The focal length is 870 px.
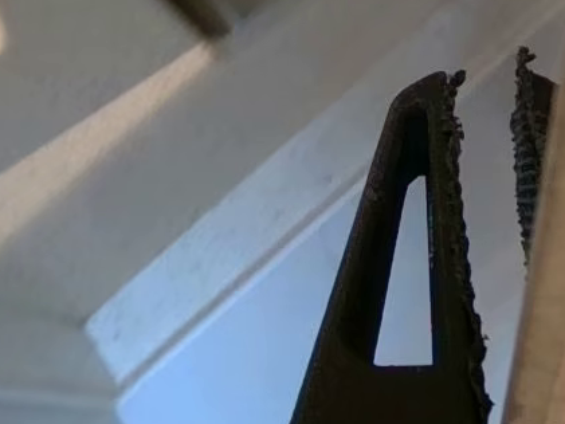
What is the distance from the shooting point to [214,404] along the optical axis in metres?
0.470

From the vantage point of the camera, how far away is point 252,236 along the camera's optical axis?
0.475m

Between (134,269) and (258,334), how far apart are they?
77mm

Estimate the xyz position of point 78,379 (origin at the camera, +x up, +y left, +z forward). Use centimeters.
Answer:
(-8.3, 10.0, 46.2)

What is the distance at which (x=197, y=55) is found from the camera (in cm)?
38.8

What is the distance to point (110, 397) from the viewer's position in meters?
0.484

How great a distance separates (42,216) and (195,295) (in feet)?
0.344

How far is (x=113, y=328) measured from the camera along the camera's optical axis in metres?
0.492

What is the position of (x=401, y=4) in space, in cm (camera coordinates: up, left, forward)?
(10.9, -6.3, 44.5)

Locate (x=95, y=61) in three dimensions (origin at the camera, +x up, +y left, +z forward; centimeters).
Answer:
(6.1, 7.3, 35.3)

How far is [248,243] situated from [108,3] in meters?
0.178

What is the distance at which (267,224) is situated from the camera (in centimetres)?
47.3

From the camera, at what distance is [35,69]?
337 mm

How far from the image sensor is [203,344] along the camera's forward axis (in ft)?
1.566

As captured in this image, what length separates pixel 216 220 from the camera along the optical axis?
0.482m
